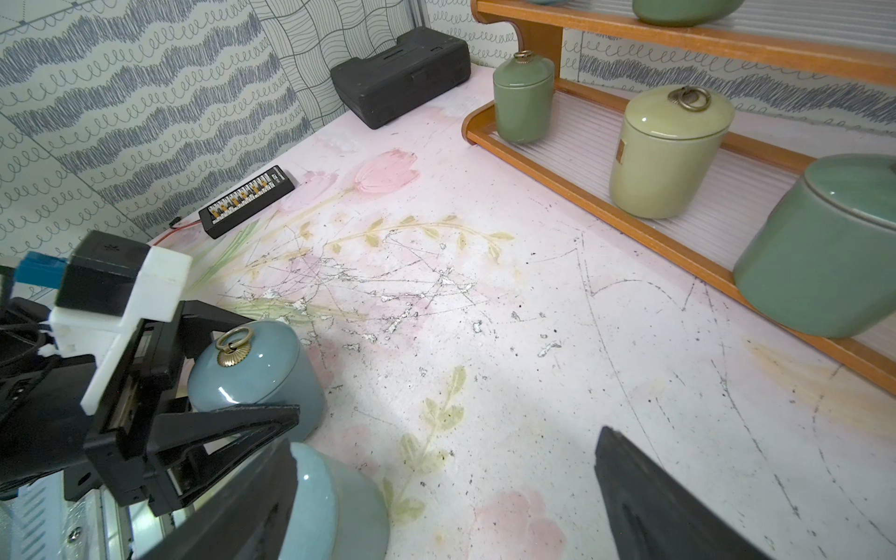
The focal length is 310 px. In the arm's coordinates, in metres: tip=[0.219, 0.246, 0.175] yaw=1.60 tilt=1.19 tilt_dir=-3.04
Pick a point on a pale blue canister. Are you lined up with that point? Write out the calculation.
Pale blue canister: at (262, 373)
Spot straight below the gripper: (487, 519)
Error right in the picture ≈ -0.147 m
Error up in the picture ≈ 0.071 m
Picture right, in the arm's axes = (cos(yaw), sin(yaw)) = (cos(1.60), sin(1.60)) = (-0.029, 1.000)
Picture up, in the arm's axes = (-sin(yaw), cos(yaw)) = (-1.000, -0.029)
Move = error right × picture right + error up × picture up = -0.147 × (-0.029, 1.000) + 0.071 × (-1.000, -0.029) = (-0.067, -0.149) m
New position = tip + move = (0.219, 0.246) + (-0.067, -0.149) = (0.152, 0.097) m
Distance to move = √((-0.067)² + (-0.149)²) = 0.163 m
Lined up (within 0.02 m)? 0.163 ≥ 0.02, so no
